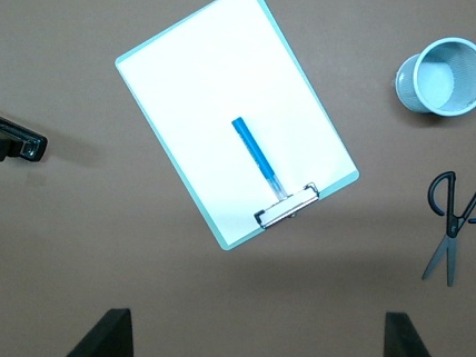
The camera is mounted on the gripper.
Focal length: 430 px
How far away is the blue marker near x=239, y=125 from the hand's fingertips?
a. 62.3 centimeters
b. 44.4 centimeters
b. 44.4 centimeters

